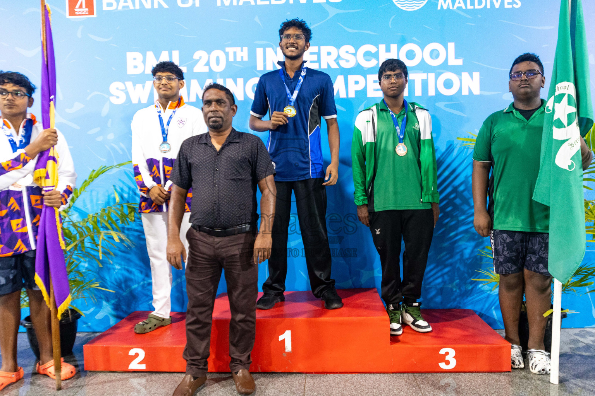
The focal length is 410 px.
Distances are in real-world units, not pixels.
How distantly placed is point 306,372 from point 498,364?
4.04 feet

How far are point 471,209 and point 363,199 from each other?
3.91 ft

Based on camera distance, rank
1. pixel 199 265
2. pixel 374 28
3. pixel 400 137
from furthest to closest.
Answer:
pixel 374 28 → pixel 400 137 → pixel 199 265

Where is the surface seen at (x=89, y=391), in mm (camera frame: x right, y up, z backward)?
(-1283, -1197, -2533)

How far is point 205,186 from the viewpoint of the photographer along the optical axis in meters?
2.37

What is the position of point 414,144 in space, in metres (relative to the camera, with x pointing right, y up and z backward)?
(0.82, 0.37, -2.88)

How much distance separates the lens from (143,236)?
3627 millimetres

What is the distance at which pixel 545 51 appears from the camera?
3.40 metres

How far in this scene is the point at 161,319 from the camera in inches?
119

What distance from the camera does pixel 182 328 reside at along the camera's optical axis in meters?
2.99

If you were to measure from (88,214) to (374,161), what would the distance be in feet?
7.98

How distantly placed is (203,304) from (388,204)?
4.54 ft

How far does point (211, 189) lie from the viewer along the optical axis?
2.36 meters

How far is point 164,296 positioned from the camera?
3002mm

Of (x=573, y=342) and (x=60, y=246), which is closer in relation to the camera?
(x=60, y=246)

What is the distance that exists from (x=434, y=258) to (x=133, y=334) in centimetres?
247

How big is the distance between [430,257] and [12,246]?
10.1ft

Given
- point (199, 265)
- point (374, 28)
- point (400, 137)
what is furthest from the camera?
point (374, 28)

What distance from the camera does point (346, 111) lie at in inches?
138

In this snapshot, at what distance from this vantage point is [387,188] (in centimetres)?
284

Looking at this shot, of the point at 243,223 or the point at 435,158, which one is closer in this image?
the point at 243,223

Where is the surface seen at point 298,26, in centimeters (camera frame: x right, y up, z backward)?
(1, 117, -279)
